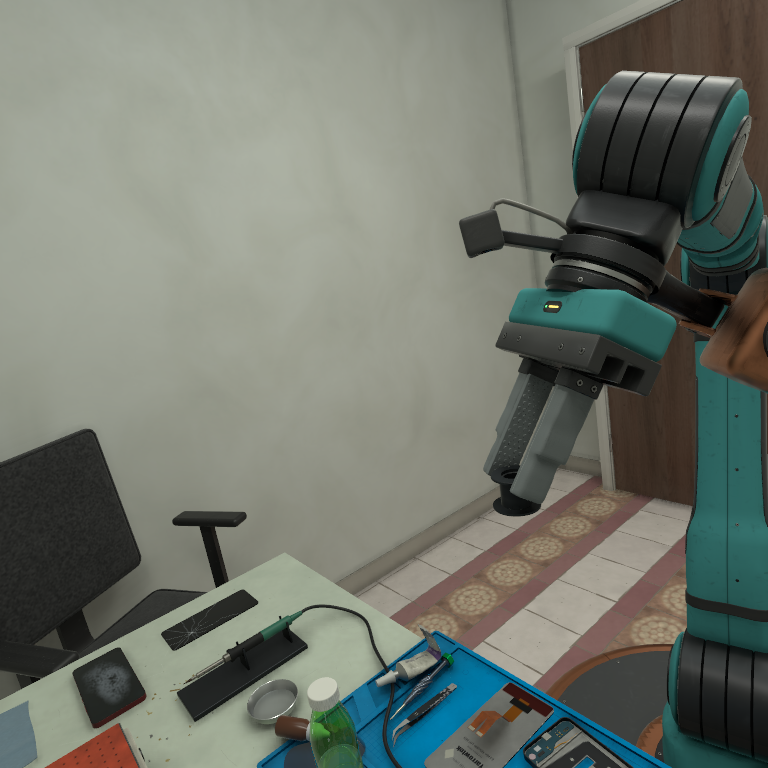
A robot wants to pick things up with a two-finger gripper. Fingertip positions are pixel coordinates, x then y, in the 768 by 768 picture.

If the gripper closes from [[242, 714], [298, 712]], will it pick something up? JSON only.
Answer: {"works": false, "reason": "blocked"}

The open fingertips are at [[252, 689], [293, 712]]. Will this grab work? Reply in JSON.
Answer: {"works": false, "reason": "blocked"}

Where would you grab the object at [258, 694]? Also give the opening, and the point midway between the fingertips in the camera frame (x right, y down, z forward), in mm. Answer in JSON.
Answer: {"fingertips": [[242, 714], [300, 685]], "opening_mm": 84, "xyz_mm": [-156, 439, 759]}

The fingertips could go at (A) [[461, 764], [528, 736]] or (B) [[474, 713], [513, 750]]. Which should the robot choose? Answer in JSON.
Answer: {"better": "B", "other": "slips"}

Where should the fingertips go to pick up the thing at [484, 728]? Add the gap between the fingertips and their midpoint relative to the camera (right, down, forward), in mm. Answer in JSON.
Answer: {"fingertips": [[466, 758], [506, 711]], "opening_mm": 79, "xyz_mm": [121, 411, 641]}

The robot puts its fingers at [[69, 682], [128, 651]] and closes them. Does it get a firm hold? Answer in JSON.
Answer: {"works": false, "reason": "off_balance"}

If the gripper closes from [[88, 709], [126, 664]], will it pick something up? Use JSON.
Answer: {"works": false, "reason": "too_narrow"}

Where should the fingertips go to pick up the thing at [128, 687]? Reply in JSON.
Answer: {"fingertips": [[76, 703], [138, 669]]}

